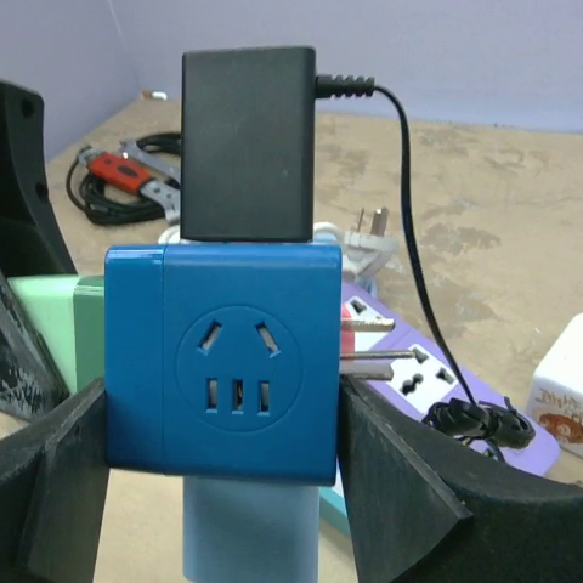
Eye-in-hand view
Question: Width of the black adapter please. No need to be exact. Tell me briefly.
Answer: My estimate is 3cm.

Question: Quick check: how far is the pale green plug at x=52, y=310 from the light blue plug at x=248, y=528? No need to be exact. Tell me briefly.
Answer: About 8cm, straight-line.

Question: Measure the black adapter for me, longest side. No need to be exact. Tell me briefly.
Answer: Looks like 5cm.

Question: Estimate the distance that separates the black adapter at x=248, y=139 and the blue cube socket at x=222, y=357. No need to be exact. Tell me briefly.
Answer: My estimate is 5cm.

